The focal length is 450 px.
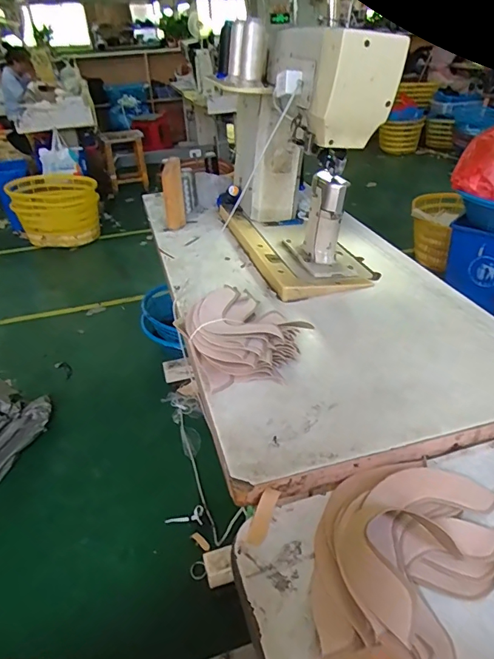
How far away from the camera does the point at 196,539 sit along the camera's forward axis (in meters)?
1.30

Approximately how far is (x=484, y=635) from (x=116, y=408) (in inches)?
60.79

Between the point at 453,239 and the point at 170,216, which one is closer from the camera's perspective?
the point at 170,216

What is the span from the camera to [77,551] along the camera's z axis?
4.413 ft

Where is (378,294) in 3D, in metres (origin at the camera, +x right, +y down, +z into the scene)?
(0.259, -0.070, 0.895)

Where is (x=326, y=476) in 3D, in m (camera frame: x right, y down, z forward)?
(0.098, 0.180, 0.556)

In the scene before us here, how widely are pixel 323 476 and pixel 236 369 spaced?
0.22 metres

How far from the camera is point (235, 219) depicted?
3.892ft

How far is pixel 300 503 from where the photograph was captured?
545 millimetres

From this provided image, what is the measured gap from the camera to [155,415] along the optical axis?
5.666 feet

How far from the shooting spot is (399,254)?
105.0cm

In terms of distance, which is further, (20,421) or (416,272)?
(20,421)

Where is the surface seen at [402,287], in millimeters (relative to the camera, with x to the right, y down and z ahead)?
(314, -84, 913)

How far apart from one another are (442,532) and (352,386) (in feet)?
0.77

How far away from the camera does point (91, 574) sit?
1.31 meters

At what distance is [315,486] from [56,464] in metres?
1.24

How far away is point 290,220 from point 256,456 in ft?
2.58

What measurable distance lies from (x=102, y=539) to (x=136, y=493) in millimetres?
159

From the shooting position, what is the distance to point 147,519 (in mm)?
1360

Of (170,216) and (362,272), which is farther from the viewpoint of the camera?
(170,216)

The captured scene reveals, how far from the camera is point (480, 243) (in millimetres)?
1925

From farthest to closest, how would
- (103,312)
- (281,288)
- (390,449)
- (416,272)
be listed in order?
1. (103,312)
2. (416,272)
3. (281,288)
4. (390,449)

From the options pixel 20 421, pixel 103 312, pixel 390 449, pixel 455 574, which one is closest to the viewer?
pixel 455 574
